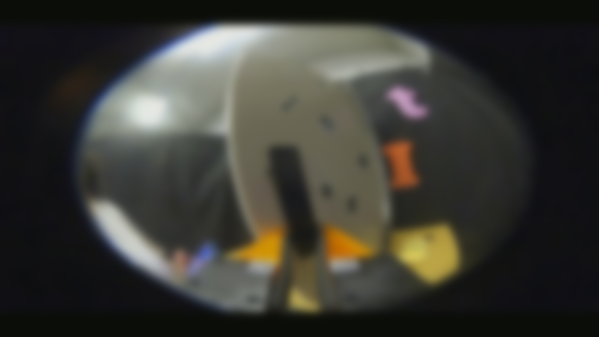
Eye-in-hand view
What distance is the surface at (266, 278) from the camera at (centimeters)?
6.3
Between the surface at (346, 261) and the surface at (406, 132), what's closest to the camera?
surface at (346, 261)
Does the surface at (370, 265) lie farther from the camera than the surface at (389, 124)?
No.
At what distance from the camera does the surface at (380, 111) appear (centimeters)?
68.0
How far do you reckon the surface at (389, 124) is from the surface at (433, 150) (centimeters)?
28.0
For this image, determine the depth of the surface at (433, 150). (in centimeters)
54.7
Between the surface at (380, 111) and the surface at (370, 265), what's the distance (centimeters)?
84.6
